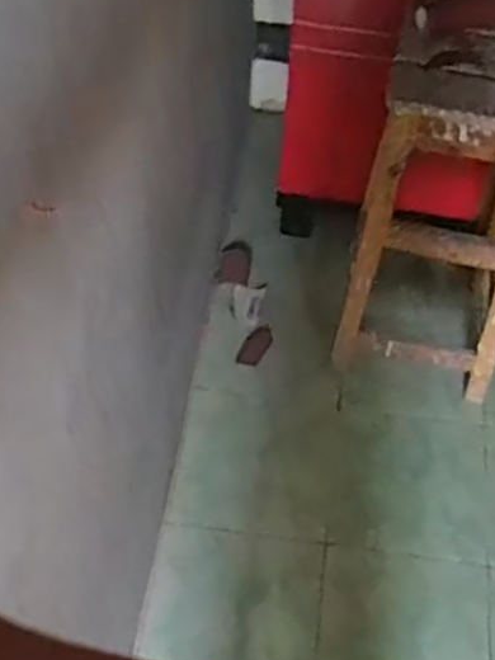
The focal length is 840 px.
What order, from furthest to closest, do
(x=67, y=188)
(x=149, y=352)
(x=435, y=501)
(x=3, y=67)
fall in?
(x=435, y=501), (x=149, y=352), (x=67, y=188), (x=3, y=67)

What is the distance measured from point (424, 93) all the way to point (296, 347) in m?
0.670

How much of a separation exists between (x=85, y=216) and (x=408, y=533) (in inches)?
36.83

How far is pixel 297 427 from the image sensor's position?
1.652m

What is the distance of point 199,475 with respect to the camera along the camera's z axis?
5.249 feet

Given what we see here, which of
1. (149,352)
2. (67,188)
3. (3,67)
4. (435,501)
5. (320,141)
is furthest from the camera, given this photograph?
(320,141)

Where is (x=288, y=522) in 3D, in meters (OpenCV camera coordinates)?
(0.077, 0.357, 1.548)

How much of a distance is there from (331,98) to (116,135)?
0.864 metres

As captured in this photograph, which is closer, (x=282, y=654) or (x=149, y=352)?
(x=149, y=352)

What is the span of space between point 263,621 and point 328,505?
0.269 meters

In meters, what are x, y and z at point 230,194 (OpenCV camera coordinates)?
(-0.037, -0.302, 1.893)

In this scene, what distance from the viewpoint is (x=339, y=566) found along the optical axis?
57.71 inches

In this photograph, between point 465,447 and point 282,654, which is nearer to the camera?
point 282,654

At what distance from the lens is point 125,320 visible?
1.040 metres

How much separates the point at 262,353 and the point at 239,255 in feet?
0.980

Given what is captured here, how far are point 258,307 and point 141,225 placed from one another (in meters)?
0.815

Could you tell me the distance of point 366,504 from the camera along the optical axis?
5.205ft

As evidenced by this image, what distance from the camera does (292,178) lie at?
73.09 inches

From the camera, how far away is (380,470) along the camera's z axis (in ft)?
5.263

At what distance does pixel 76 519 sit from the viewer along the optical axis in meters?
0.919

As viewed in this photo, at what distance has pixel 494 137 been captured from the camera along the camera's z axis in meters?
1.225

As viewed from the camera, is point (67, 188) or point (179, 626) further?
point (179, 626)

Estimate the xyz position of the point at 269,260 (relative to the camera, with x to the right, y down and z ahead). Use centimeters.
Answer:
(5.1, -15.5, 189.8)
